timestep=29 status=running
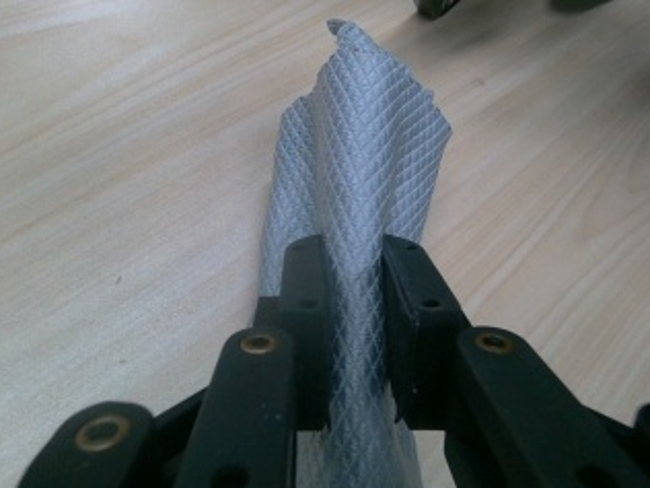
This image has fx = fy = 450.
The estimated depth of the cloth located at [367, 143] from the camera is 9.6 cm.
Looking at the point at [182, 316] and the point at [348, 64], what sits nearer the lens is the point at [348, 64].
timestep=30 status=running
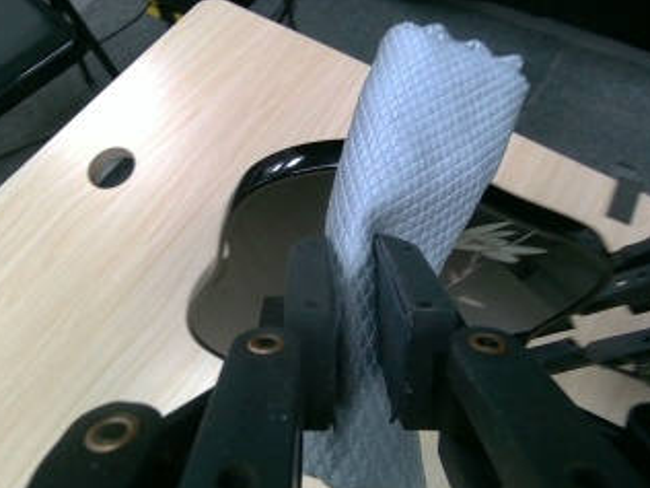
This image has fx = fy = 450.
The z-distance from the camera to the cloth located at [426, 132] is 11.1 cm.
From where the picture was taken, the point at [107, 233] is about 41.5 cm away.
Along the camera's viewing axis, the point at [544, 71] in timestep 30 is 141.5 cm out.
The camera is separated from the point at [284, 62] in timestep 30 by 49.2 cm.
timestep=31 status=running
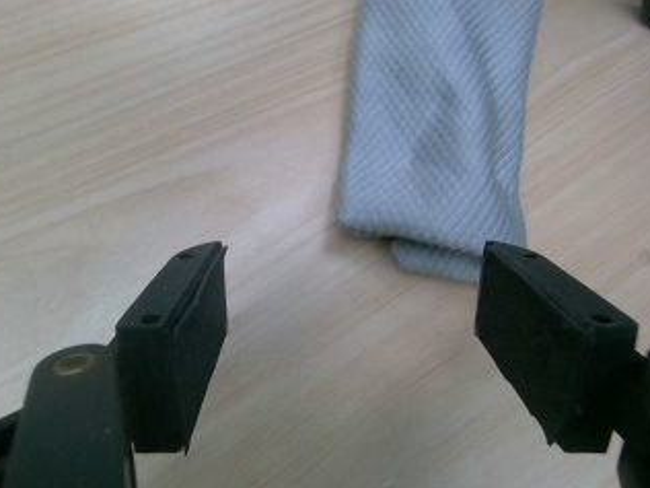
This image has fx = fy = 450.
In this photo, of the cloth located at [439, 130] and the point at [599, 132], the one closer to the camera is the cloth located at [439, 130].
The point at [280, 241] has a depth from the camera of 14.9 cm.
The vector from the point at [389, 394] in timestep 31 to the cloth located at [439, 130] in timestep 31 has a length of 8.9 cm.
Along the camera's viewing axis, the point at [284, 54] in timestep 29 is 19.1 cm out.
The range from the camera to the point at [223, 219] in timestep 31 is 14.8 cm.
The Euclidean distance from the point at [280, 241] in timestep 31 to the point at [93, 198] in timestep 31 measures 6.2 cm.
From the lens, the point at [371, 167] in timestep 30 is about 10.4 cm away.
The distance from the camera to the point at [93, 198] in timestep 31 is 14.2 cm.
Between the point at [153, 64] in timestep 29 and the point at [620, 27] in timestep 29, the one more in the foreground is the point at [153, 64] in timestep 29.
